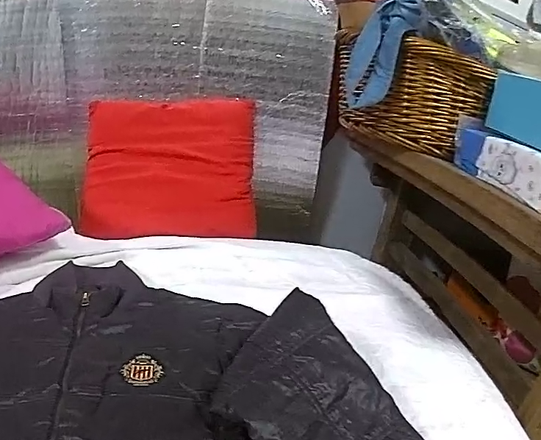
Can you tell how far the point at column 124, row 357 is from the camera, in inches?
19.1 in.
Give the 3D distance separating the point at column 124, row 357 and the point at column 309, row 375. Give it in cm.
22.2 cm.
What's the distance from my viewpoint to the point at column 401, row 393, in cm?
53.4 cm.
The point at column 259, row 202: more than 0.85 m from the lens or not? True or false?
True.
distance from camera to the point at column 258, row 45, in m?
1.079 m.
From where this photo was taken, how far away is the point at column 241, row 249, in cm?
86.8 cm.
